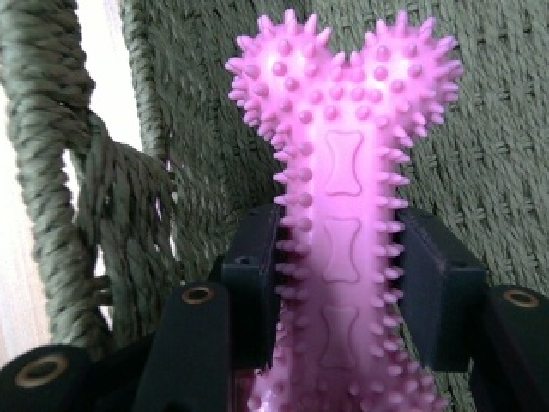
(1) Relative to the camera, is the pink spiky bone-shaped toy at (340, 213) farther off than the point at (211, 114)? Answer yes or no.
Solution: No.
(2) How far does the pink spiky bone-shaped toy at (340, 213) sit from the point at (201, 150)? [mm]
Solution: 86 millimeters.
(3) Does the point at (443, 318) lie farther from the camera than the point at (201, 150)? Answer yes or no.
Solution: No.
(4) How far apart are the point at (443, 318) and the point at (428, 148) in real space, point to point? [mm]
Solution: 113 millimeters.
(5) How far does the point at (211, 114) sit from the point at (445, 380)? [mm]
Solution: 160 millimeters.
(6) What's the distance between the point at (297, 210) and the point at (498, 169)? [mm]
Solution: 124 millimeters.
